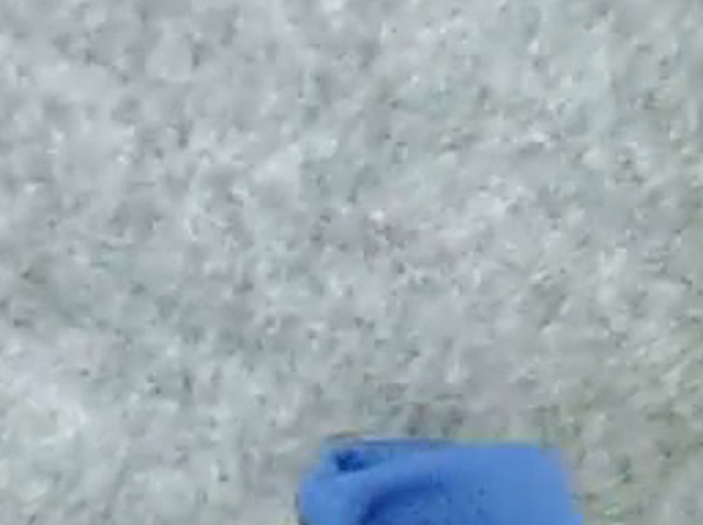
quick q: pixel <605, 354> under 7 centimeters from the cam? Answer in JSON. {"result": false}
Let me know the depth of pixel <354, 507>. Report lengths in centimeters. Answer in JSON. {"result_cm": 13.8}
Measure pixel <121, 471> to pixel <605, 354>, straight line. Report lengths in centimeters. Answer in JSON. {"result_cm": 5.7}
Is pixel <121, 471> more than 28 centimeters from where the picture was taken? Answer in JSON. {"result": false}
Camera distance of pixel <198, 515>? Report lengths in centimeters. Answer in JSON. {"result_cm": 13.9}
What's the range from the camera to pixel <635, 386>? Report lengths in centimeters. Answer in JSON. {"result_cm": 14.7}
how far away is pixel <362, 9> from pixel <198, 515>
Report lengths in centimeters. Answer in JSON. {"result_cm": 5.9}
